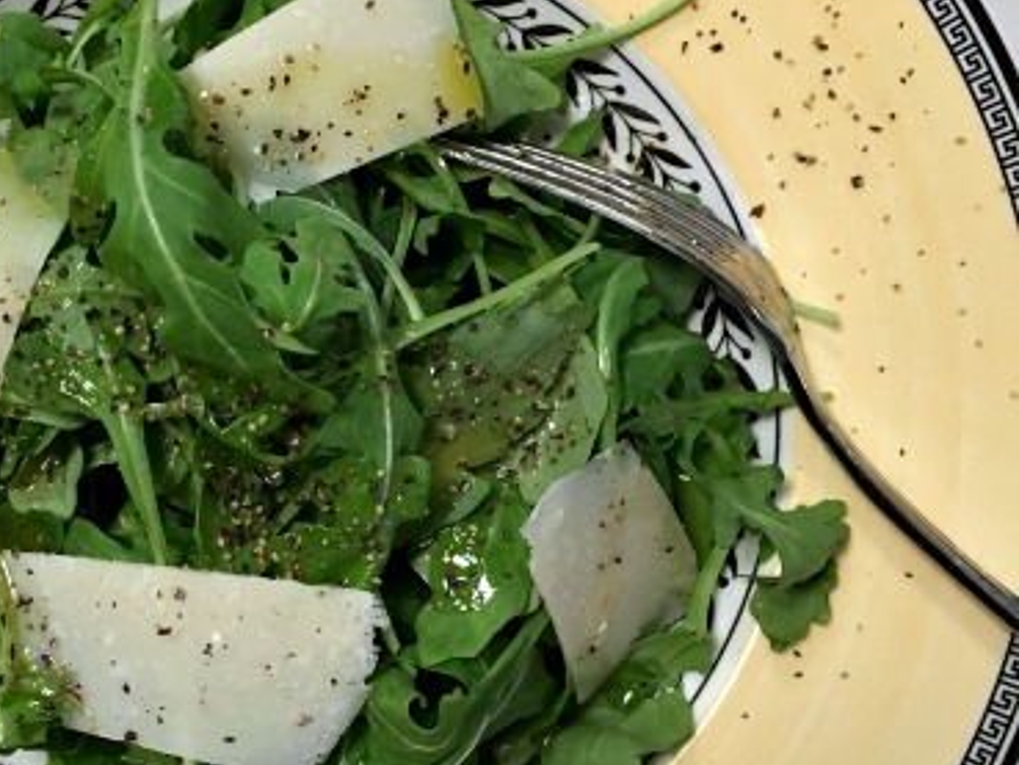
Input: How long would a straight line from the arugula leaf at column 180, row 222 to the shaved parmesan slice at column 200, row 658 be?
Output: 7.3 cm
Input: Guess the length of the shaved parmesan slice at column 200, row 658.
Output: 5.8 cm
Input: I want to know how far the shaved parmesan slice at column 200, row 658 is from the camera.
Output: 39.8 cm
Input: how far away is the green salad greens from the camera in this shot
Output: 39.3 cm
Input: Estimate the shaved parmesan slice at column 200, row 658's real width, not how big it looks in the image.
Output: 3.1 cm
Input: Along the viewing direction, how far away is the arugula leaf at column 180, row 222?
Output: 37.6 cm
